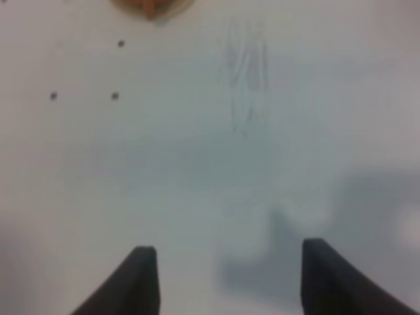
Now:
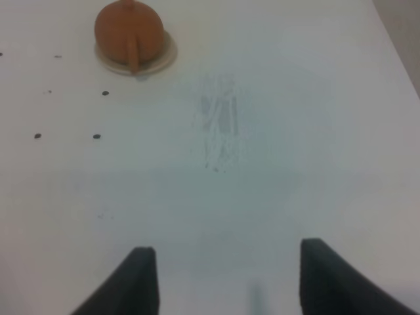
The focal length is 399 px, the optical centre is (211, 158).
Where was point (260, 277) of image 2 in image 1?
[287, 254]
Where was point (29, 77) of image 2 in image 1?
[39, 25]
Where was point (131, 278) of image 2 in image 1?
on the gripper
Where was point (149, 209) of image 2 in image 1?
[173, 179]
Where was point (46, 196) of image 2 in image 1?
[67, 165]
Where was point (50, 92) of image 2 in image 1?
[62, 43]
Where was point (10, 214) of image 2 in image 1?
[32, 184]
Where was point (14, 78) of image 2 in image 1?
[23, 27]
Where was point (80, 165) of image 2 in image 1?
[99, 129]
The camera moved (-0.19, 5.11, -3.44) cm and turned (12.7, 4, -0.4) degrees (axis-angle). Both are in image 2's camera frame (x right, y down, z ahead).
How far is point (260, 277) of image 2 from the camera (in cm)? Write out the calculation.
Match in image 1: (287, 254)
Lens distortion: small
With the camera's turn undone = (287, 254) rotated by (-12.7, -4, 0.4) degrees = (262, 353)
Shift in y = 353 - 277 = 76 px
Pixels from centre = 353 - 158 = 195 px
Depth = (focal length * move down - pixels from centre * move ahead) / shift = (399 * 5.11 - 195 * (-3.44)) / 76 = (2038.89 - (-670.8)) / 76 = 2709.69 / 76 = 35.7 cm
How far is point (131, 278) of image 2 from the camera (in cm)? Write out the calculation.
Match in image 1: it moves with the camera, so can't triangulate
Estimated depth ≈ 9.5 cm
